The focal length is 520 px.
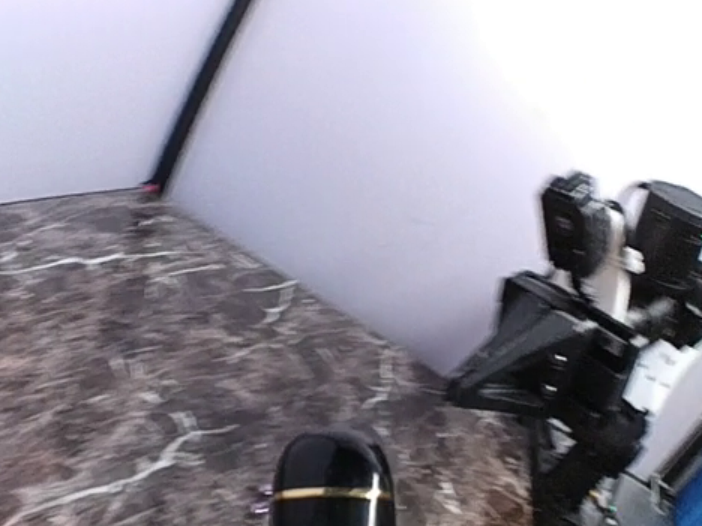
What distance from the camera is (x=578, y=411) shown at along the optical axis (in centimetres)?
27.8

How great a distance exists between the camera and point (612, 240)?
0.247 metres

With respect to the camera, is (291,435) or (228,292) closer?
(291,435)

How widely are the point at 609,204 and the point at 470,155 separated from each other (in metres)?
0.515

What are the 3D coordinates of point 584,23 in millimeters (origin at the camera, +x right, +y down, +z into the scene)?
(343, -354, 650)

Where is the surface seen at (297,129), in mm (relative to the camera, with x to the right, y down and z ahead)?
(-84, -216, 811)

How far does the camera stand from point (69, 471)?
0.887 ft

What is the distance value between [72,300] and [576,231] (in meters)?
0.406

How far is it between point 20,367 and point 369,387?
1.196 feet

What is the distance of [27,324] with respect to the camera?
1.174 feet

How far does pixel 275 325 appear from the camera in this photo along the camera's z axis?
0.576 metres

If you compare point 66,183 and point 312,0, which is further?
point 312,0

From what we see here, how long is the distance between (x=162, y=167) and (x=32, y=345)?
551mm

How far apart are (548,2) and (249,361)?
2.116ft

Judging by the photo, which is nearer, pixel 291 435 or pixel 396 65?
pixel 291 435

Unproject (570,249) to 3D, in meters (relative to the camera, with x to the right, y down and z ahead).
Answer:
(0.121, -0.009, 0.267)

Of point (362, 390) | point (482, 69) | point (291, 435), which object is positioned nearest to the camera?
point (291, 435)

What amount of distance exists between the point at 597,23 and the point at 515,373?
0.614 meters

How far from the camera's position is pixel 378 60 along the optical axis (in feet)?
2.468

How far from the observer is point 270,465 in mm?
376

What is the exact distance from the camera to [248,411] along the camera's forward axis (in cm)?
42.1

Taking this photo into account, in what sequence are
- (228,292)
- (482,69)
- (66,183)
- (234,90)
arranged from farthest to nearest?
1. (234,90)
2. (482,69)
3. (66,183)
4. (228,292)

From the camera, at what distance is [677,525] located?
2.089 feet
